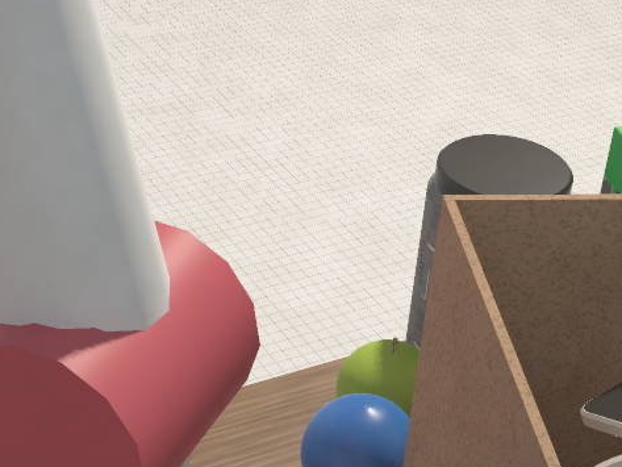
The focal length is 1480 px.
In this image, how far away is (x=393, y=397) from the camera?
2.771ft

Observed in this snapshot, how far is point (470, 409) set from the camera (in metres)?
0.65

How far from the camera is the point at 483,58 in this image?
2.83 metres

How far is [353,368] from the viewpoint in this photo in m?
0.86

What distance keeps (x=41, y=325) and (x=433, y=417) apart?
23.3cm

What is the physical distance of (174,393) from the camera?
1.860 ft

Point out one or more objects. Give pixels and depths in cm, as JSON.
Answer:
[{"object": "ball", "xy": [355, 453], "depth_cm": 78.6}]

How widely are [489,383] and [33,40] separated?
23.7cm

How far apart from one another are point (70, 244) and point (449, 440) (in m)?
0.23

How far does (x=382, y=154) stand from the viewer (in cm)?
248.8

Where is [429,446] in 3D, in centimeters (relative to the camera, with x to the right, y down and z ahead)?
(5.7, 10.4, 72.4)

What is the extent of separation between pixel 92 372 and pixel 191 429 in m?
0.06

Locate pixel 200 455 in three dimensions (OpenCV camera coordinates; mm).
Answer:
(-64, 128, 857)

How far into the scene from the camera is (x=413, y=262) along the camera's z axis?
222.1cm

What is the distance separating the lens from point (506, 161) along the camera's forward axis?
871 millimetres
